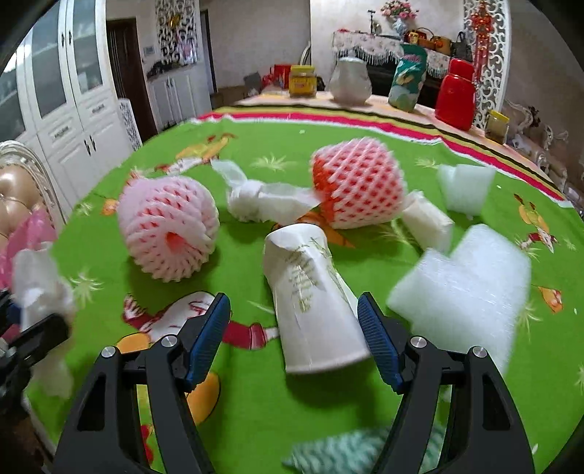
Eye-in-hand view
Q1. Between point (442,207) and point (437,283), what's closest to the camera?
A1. point (437,283)

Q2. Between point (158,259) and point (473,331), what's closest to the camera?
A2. point (473,331)

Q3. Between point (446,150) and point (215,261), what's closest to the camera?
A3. point (215,261)

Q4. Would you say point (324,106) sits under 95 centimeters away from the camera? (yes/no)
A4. yes

